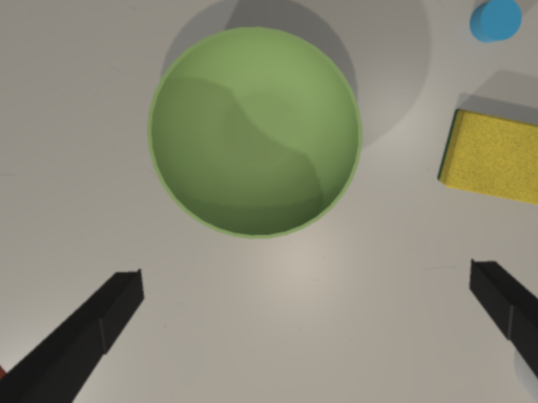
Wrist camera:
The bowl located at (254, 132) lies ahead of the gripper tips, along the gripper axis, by 232 mm.
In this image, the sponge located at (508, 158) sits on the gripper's right.
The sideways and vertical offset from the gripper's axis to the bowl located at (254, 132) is 42 mm to the left and 4 mm up.
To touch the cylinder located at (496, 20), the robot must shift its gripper 150 mm to the right, 94 mm up and 219 mm forward.
